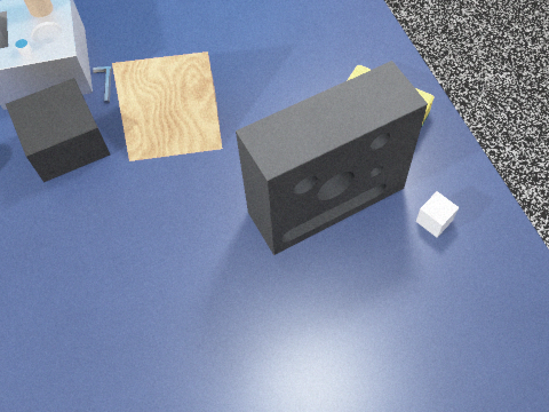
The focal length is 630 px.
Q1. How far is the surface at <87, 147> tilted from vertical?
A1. About 0°

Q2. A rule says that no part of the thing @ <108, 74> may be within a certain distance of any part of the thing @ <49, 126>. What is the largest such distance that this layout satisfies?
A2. About 18 mm

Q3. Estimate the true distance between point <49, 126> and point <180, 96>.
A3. About 136 mm

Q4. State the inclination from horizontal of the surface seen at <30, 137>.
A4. About 0°

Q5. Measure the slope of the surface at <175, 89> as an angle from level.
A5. About 39°

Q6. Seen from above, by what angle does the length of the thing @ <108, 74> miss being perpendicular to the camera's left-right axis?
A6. About 1°

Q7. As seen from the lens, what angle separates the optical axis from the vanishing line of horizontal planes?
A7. About 61°

